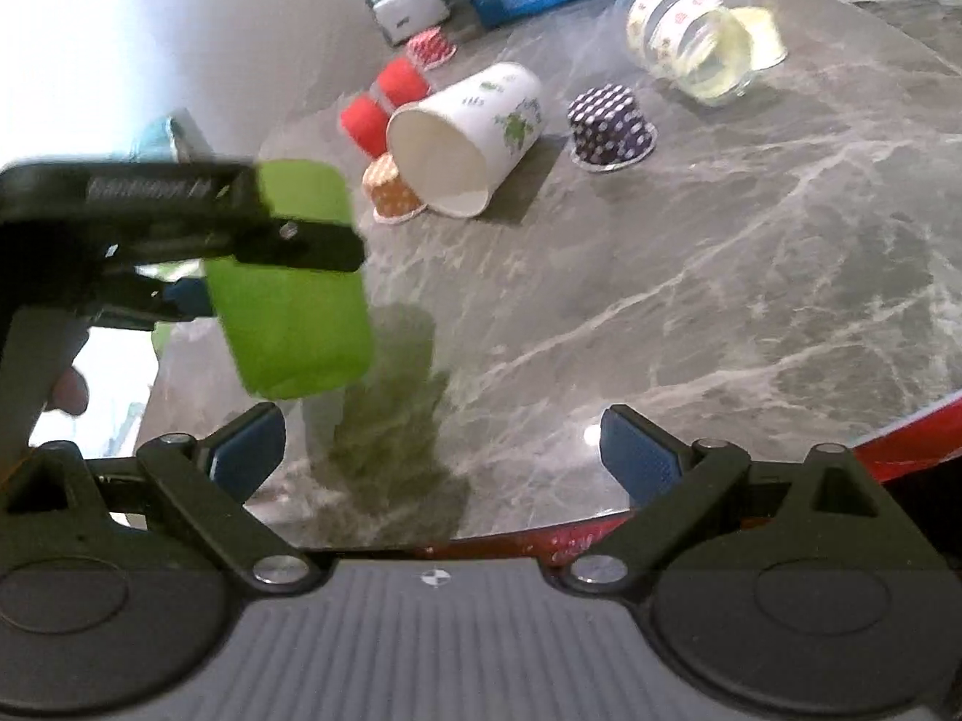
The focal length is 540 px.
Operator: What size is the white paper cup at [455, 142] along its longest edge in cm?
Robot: about 9.2 cm
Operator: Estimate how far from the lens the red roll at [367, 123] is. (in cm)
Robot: about 35.9 cm
